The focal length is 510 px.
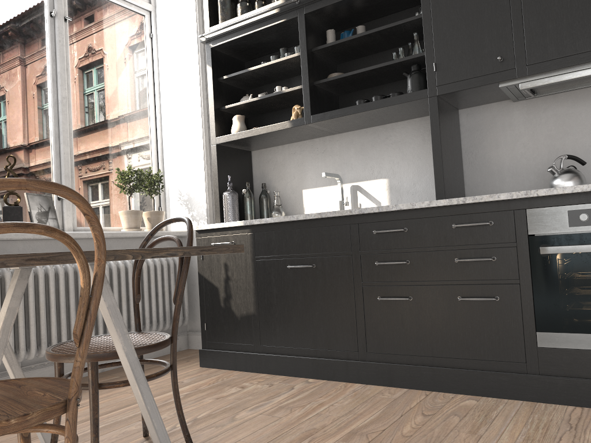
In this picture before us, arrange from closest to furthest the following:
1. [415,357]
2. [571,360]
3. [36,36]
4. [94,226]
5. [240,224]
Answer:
[94,226] < [571,360] < [415,357] < [240,224] < [36,36]

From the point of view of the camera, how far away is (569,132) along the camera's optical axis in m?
2.77

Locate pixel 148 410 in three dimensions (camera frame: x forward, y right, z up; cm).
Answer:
(158, -45, -57)

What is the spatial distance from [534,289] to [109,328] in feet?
5.94

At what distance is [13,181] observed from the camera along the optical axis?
0.95 m

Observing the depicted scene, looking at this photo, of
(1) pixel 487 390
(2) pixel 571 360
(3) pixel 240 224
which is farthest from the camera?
(3) pixel 240 224

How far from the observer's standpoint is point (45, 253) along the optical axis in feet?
3.89

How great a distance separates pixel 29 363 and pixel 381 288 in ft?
7.05

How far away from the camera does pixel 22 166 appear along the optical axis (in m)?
3.38

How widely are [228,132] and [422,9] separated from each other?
1608 mm

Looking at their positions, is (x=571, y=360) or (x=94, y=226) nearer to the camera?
(x=94, y=226)

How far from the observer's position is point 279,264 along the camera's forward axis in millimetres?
3088

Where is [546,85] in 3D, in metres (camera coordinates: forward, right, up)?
(2.51, 1.23, 0.69)

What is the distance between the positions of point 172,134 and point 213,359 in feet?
6.35

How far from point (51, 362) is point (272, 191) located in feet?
6.16

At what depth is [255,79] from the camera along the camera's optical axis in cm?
374

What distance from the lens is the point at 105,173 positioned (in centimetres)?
390

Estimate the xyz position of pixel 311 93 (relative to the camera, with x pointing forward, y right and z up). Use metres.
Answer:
(3.23, 0.10, 0.83)

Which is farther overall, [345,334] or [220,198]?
[220,198]

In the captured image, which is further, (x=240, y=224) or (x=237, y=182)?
(x=237, y=182)

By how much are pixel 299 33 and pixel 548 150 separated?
1.65 metres

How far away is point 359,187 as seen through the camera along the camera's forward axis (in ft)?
11.4

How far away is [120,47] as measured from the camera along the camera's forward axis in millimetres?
4113
